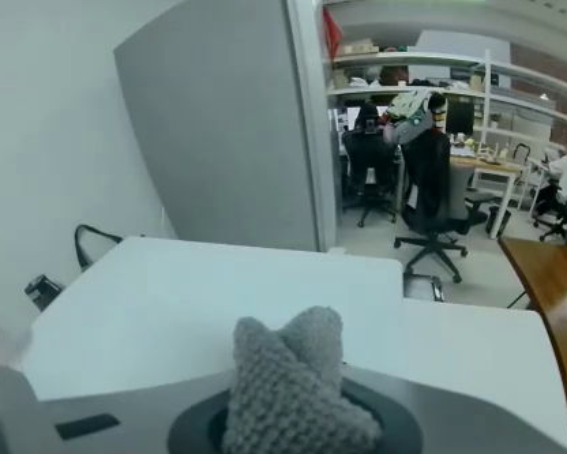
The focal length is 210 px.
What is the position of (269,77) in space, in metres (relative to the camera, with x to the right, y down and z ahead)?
(-0.034, -0.322, 0.402)

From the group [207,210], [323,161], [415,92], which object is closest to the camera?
[323,161]

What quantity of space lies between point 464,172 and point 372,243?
1.139 metres

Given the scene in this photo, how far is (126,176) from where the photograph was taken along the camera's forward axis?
634mm

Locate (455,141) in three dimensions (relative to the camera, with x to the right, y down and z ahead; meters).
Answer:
(2.007, -1.104, 1.936)

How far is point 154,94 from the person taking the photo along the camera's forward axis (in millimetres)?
488

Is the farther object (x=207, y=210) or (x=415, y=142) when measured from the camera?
(x=415, y=142)

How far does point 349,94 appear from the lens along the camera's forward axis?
8.202ft

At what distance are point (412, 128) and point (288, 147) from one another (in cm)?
91.2

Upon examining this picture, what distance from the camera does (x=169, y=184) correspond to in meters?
0.633

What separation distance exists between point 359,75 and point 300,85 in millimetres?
2808

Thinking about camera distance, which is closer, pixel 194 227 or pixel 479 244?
pixel 194 227

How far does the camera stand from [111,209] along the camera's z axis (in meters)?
0.592

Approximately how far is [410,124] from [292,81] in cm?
90.2

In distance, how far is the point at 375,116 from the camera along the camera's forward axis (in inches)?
75.06

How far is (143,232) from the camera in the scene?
27.44 inches

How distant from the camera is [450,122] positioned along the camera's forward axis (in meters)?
1.906

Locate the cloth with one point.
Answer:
(289, 411)
